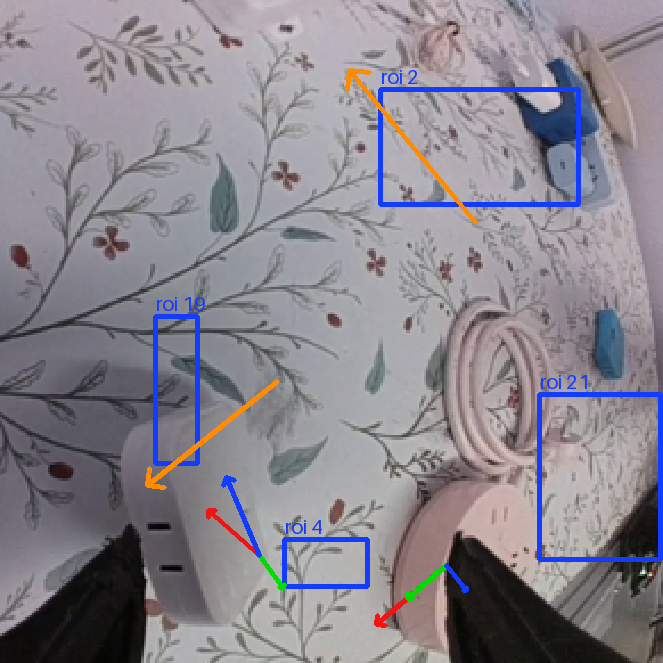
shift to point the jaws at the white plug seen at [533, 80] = Right: 20 cm, up: 13 cm
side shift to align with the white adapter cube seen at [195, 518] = Left: 3 cm
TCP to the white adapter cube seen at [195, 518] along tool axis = 2 cm
